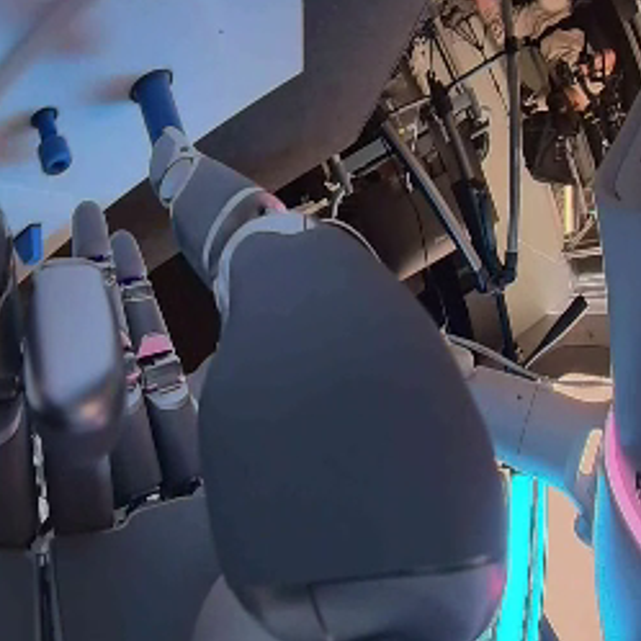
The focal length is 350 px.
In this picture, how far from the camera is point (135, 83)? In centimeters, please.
12.8 centimeters from the camera.
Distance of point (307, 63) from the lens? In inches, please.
Approximately 9.3 inches.
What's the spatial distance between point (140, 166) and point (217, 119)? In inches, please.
Best guess: 2.5 inches.
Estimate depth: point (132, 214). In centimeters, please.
Roughly 30.2 centimeters from the viewpoint.
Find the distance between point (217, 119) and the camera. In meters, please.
About 0.228 meters from the camera.
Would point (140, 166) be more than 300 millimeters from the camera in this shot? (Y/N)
N
